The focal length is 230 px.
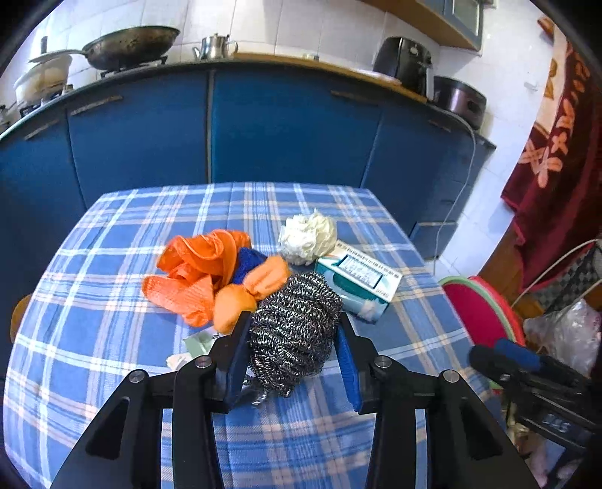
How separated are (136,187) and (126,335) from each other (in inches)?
18.43

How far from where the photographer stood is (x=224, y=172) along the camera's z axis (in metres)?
0.539

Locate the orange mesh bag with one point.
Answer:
(203, 274)

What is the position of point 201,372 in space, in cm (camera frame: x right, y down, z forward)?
(-3.3, 4.1, 7.1)

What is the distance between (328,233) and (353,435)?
0.194 meters

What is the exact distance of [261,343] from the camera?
0.098 metres

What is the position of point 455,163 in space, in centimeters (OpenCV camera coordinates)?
(68.9, -40.4, 76.7)

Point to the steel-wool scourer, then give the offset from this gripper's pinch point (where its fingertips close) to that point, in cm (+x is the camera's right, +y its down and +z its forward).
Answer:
(295, 327), offset (0.0, -0.4, -3.3)

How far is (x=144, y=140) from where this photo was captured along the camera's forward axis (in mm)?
404

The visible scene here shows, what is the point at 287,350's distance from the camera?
0.303 feet

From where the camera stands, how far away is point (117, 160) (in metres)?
0.401

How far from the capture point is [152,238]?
25.9 centimetres

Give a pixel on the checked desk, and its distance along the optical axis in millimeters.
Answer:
[113,338], 155 millimeters

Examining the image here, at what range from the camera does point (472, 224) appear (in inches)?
38.76

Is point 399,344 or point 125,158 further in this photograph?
point 125,158

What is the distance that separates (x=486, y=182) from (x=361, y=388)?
1.302m

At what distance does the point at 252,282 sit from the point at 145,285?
0.097m

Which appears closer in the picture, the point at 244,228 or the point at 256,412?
the point at 256,412

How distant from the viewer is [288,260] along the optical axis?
255 millimetres

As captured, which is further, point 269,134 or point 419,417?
point 269,134
